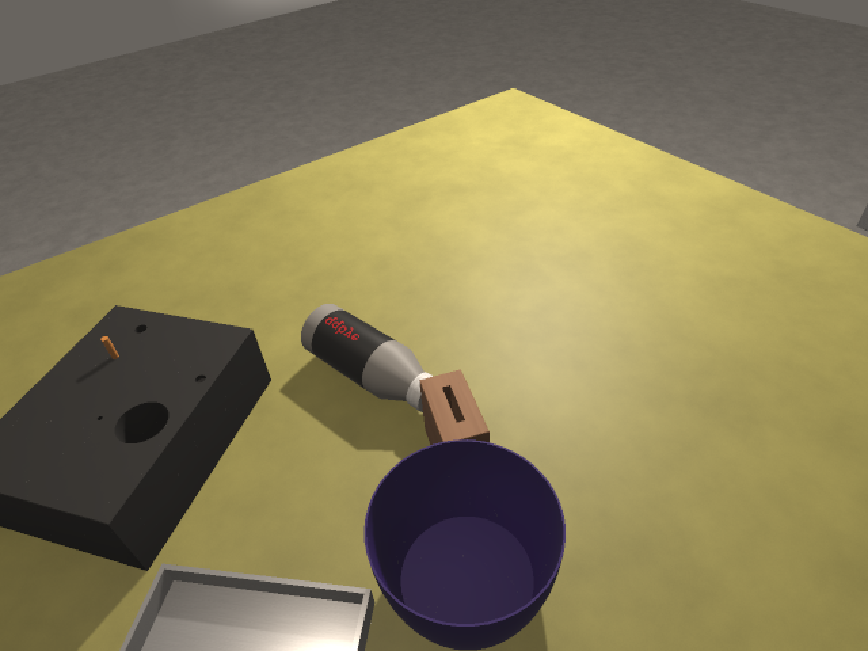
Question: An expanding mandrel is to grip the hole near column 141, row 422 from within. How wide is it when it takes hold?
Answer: 3.8 cm

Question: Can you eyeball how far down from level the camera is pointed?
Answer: 43 deg

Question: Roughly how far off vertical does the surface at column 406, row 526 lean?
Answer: 16 deg

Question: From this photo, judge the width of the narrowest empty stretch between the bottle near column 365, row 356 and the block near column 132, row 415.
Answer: 3.6 cm

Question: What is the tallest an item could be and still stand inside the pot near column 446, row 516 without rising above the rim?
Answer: 7.2 cm

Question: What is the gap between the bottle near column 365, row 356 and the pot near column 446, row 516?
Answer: 7.8 cm

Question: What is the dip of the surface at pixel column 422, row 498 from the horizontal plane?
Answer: 77 deg

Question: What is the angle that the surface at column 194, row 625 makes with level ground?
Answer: 0 deg

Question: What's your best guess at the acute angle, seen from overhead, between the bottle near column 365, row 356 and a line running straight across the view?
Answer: 41 deg

